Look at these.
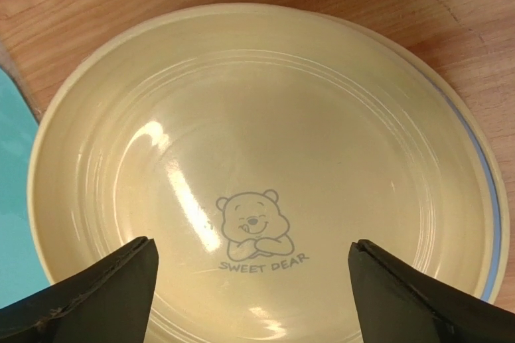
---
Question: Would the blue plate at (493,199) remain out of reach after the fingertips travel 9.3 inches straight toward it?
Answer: No.

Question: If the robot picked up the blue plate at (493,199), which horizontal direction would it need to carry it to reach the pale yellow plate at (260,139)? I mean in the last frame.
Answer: Left.

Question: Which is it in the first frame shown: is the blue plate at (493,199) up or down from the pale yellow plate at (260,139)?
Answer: Down.

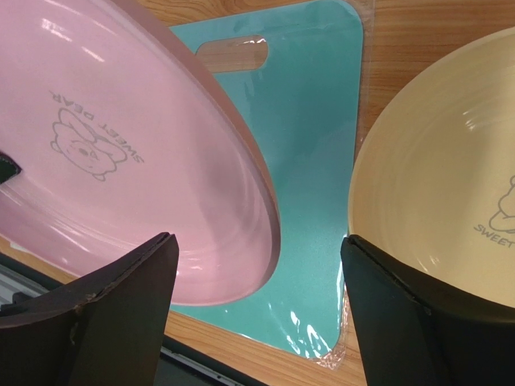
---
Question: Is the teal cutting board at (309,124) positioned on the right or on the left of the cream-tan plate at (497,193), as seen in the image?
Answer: Left.

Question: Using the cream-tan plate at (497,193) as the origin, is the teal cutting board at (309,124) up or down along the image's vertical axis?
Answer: Up.

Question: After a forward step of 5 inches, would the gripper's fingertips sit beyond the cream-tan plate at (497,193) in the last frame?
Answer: Yes.

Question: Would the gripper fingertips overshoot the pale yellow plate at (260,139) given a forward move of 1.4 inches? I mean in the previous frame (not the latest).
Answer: No.

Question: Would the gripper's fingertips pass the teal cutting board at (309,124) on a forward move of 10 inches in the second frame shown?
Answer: Yes.

